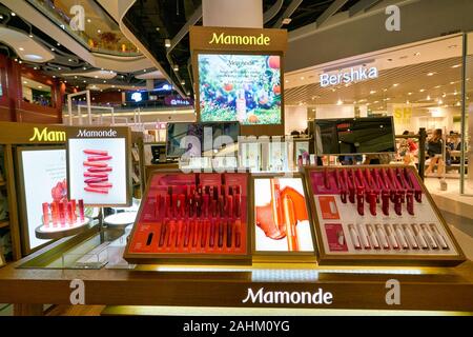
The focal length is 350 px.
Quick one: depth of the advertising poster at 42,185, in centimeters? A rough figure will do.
around 183 centimeters

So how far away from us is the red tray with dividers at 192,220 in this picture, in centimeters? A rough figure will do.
around 130 centimeters

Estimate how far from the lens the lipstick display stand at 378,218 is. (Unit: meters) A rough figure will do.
around 1.28 meters

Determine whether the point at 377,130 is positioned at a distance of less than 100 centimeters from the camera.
no

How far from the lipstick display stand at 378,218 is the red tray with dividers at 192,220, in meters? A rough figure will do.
around 0.68 meters

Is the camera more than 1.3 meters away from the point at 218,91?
yes

